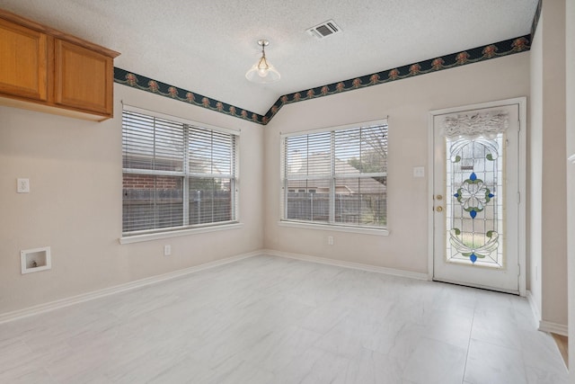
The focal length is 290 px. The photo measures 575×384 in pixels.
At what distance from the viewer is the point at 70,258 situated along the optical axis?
299 centimetres

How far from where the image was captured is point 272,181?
5305 mm

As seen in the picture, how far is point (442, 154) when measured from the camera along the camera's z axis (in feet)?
12.1

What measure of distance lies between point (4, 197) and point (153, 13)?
2145 mm

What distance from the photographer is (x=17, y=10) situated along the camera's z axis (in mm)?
2506

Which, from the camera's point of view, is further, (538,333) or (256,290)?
(256,290)

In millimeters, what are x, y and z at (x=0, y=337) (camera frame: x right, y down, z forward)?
(-2266, 1149, 2305)

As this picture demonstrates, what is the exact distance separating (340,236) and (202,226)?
2.09 meters

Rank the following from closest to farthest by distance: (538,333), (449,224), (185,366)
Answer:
(185,366) → (538,333) → (449,224)

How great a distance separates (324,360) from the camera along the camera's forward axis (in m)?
2.01

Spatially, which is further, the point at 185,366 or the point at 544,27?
the point at 544,27

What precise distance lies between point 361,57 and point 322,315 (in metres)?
3.06

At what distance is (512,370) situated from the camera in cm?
190

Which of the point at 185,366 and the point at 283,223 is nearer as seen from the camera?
the point at 185,366

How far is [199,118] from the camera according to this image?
14.0 feet

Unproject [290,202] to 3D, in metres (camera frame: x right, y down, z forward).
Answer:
(0.06, 0.19, 5.18)

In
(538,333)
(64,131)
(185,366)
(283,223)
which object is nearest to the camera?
(185,366)

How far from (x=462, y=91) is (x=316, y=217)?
2.67 metres

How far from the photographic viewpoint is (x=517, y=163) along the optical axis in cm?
324

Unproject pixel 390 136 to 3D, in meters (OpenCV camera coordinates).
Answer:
(1.43, -0.78, 4.07)

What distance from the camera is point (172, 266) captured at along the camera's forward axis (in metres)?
3.90

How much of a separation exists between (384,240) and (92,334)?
136 inches

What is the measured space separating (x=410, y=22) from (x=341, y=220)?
9.03 feet
